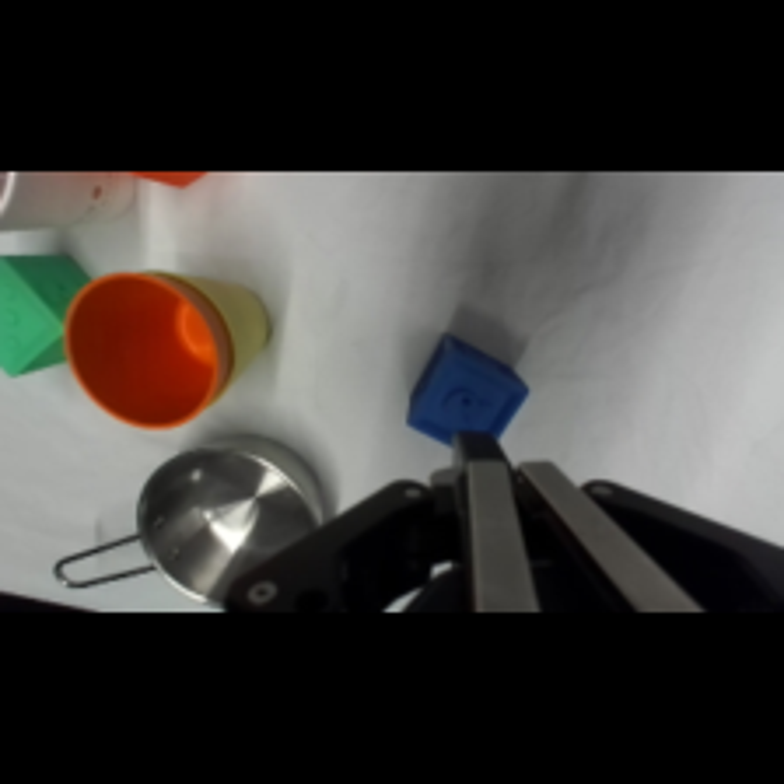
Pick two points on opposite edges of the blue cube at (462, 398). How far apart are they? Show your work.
Actual span ≈ 5.6 cm
Edges: (425, 377), (505, 422)
Span in pixels = √((505 − 425)² + (422 − 377)²) = 92 px
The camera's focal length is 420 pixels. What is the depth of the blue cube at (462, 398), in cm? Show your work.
Distance = focal length × actual span ÷ span in pixels = 420 × 5.6 ÷ 92 = 25.6 cm
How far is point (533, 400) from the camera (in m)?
0.306
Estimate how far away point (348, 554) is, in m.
0.093
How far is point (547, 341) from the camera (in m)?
0.293
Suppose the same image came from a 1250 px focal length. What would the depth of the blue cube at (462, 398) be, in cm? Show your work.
Distance = focal length × actual span ÷ span in pixels = 1250 × 5.6 ÷ 92 = 76.1 cm
